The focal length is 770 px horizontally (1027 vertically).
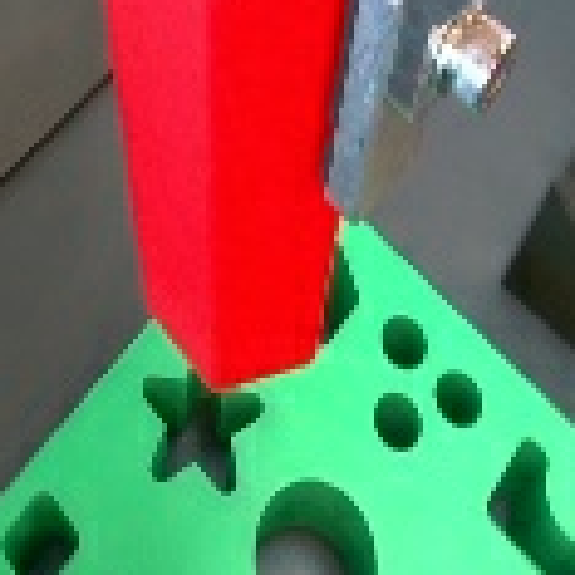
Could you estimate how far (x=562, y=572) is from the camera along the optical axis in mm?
375

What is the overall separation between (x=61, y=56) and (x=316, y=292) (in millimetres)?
326

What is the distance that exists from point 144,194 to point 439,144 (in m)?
0.356

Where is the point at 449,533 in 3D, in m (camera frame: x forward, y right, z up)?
(0.346, 0.069, -0.078)

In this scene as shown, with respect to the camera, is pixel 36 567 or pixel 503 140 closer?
pixel 36 567

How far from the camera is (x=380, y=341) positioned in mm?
378

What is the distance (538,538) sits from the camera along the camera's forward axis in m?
0.372

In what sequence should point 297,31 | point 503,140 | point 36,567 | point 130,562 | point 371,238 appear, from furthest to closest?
point 503,140
point 371,238
point 36,567
point 130,562
point 297,31

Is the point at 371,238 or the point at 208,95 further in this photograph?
the point at 371,238

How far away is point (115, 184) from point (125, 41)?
325mm

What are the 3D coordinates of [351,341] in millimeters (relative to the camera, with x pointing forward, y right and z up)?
(375, 30, -19)

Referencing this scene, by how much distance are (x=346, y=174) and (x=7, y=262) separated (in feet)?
1.082

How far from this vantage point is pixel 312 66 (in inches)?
4.97

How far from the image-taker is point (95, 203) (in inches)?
17.51

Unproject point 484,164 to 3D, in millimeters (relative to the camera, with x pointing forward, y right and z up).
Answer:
(491, 121, 58)

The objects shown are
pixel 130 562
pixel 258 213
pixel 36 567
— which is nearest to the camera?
pixel 258 213

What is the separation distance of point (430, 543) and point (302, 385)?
0.244 ft

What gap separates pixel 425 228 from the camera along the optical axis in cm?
46.7

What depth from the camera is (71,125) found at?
0.466m

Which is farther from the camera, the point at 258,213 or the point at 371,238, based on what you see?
the point at 371,238

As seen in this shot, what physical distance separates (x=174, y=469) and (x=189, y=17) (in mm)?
290

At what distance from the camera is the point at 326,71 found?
0.423ft

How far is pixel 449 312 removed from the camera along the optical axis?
388 mm
